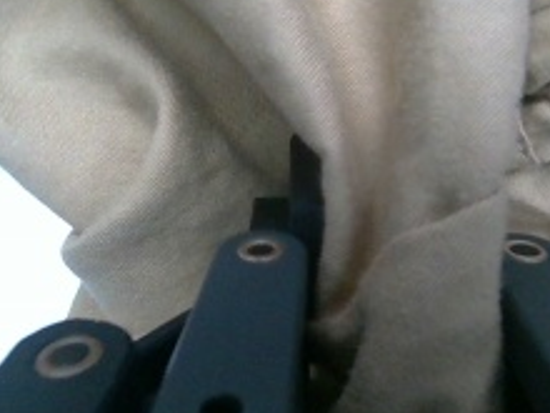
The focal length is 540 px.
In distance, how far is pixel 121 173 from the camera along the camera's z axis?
100mm

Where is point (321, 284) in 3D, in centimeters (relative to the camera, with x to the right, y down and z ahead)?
(0.8, 1.2, 8.6)

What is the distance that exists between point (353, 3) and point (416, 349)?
0.053 metres

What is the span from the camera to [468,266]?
0.225 feet

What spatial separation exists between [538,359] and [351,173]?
39mm

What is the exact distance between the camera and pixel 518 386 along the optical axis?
64 mm

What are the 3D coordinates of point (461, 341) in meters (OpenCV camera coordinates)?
(0.024, 0.017, 0.066)

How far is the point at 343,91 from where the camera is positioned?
0.278ft

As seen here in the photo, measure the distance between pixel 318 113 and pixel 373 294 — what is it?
3.0cm

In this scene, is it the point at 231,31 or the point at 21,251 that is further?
the point at 21,251

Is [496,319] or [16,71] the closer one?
[496,319]

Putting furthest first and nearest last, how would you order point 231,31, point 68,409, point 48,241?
1. point 48,241
2. point 231,31
3. point 68,409

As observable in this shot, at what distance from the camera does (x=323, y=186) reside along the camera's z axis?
0.086 metres

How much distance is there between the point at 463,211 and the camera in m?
0.072

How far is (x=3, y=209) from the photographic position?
11.1 centimetres

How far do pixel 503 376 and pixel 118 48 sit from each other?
0.272 feet

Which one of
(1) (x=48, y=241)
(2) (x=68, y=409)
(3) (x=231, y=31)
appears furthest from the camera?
(1) (x=48, y=241)

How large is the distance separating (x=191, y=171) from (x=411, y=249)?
45 millimetres

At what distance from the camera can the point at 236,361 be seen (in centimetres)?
6.0

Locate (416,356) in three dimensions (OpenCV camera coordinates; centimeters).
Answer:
(1.8, 1.9, 6.8)

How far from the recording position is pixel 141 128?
10.1 cm

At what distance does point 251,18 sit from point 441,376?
2.31 inches
